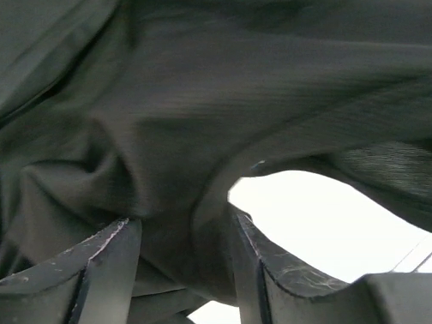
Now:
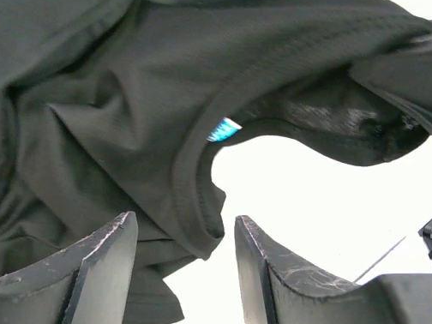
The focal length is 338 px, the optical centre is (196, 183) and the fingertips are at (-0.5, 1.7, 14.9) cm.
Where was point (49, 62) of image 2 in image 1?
[23, 93]
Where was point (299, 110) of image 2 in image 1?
[363, 162]
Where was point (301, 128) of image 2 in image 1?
[366, 184]
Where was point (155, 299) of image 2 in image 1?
out of view
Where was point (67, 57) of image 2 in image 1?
[45, 82]
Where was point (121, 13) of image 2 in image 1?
[108, 12]
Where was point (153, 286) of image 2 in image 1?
out of view
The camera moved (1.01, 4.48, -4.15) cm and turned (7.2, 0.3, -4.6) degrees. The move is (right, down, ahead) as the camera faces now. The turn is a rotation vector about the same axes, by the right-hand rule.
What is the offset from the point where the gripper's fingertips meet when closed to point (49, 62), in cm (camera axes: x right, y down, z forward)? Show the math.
Match in image 1: (23, 93)
Lens distortion: small
Without the rotation = (23, 93) rotated by (-7.2, -0.3, 4.6) degrees = (31, 124)
Shift in y = 124 - 62 = 62 px
Pixels from centre = 124 - 183 = -59 px
Depth = (focal length * move down - pixels from centre * move ahead) / shift = (338 * 4.48 - (-59) * (-4.15)) / 62 = (1514.24 - 244.85) / 62 = 1269.39 / 62 = 20.5 cm
Right of the camera: about -9.1 cm
Down from the camera: about -7.5 cm
From the fingertips = (right, down, depth) - fingertips = (-9.1, -7.5, 20.5) - (-0.5, 1.7, 14.9) = (-8.6, -9.2, 5.6) cm
Between the fingers? no
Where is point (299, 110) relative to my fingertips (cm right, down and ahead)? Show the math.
Match in image 1: (363, 162)
Lens distortion: small
Without the rotation = (363, 162) rotated by (-7.2, -0.3, 4.6) degrees = (361, 218)
Shift in y = 218 - 110 = 108 px
Pixels from centre = 218 - 183 = 35 px
Depth = (focal length * move down - pixels from centre * move ahead) / shift = (338 * 4.48 - 35 * (-4.15)) / 108 = (1514.24 - (-145.25)) / 108 = 1659.49 / 108 = 15.4 cm
Right of the camera = (x - centre x) * depth / focal length = (299 - 196) * 15.4 / 338 = 4.7 cm
Down from the camera = (y - centre y) * depth / focal length = (110 - 183) * 15.4 / 338 = -3.3 cm
From the fingertips = (right, down, depth) - fingertips = (4.7, -3.3, 15.4) - (-0.5, 1.7, 14.9) = (5.2, -5.0, 0.5) cm
Between the fingers? no
